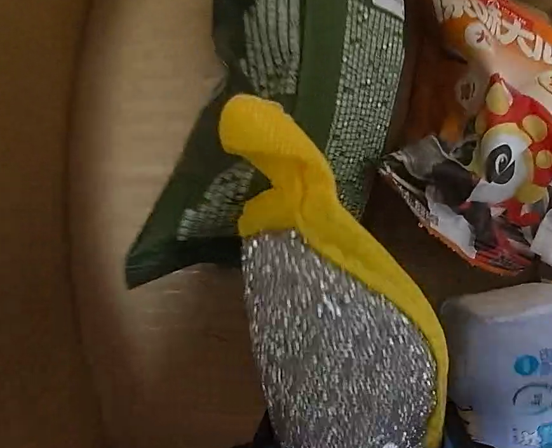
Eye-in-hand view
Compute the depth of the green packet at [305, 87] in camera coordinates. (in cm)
9.8 cm
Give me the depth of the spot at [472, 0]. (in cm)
10.9 cm
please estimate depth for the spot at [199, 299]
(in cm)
15.4 cm
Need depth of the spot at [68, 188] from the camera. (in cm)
14.1 cm
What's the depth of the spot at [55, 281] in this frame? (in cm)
13.2 cm
